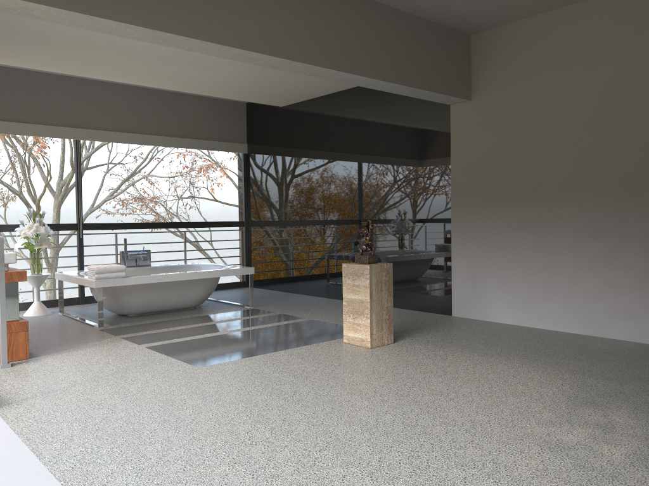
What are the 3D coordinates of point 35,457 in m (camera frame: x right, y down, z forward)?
(-1.33, 1.02, 2.59)

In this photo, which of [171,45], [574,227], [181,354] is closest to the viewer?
[171,45]

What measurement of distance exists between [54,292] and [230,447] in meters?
18.1

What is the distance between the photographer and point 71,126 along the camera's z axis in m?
7.34

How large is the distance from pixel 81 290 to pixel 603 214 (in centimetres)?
627

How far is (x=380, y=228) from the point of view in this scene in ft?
22.8

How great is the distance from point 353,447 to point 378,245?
4466 mm

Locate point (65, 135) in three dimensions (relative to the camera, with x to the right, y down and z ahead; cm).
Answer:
(-335, -132, 727)

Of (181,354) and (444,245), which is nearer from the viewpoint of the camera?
(181,354)

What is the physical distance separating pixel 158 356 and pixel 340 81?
2818 mm

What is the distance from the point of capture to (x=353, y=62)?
4.78 meters

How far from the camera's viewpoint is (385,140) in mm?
6855

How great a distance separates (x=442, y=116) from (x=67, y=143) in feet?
19.7

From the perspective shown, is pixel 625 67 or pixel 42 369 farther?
pixel 625 67

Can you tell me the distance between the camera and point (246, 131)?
359 inches

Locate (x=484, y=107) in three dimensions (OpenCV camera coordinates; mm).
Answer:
(1653, -1340, 5806)

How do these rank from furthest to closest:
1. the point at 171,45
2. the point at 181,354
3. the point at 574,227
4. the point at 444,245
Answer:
the point at 444,245 → the point at 574,227 → the point at 181,354 → the point at 171,45

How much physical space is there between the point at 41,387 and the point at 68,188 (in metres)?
17.1

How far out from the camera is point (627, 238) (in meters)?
4.80

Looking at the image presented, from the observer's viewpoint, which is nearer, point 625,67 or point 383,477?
point 383,477

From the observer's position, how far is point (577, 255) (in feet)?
16.8

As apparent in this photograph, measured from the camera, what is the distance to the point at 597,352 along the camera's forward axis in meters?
4.42

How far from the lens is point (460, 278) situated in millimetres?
6093
